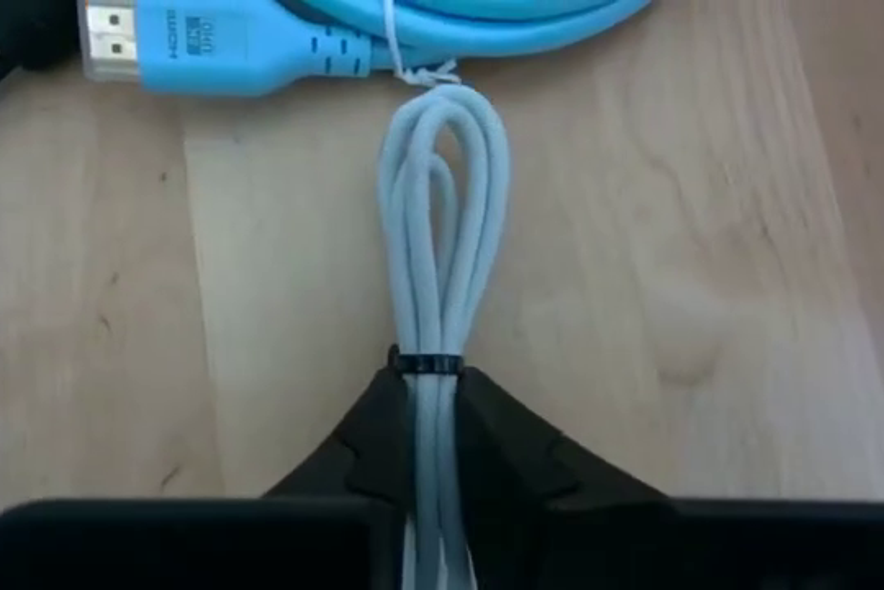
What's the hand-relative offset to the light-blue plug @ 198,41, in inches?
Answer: The fingertips need to go 1.8 in left, 2.6 in up and 0.7 in forward.
